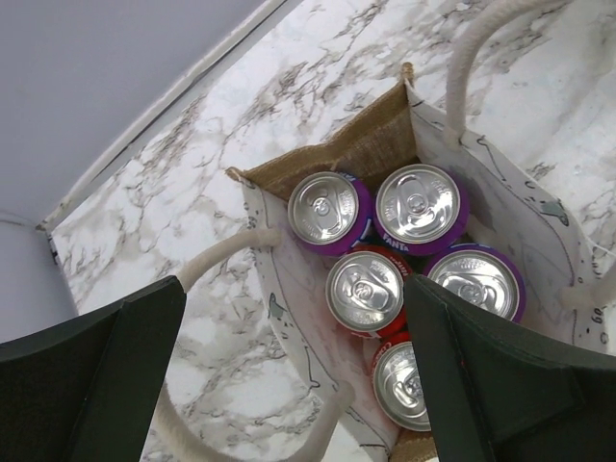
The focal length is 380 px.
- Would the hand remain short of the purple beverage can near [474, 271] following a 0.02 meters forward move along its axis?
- Yes
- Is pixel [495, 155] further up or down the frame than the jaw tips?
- Up
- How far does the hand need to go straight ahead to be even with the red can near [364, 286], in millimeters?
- ~55 millimeters
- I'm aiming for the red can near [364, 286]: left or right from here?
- Right
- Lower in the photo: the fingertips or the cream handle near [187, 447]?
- The cream handle near [187, 447]
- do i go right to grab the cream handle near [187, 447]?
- No
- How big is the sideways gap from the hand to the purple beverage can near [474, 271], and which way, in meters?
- Right: 0.108 meters
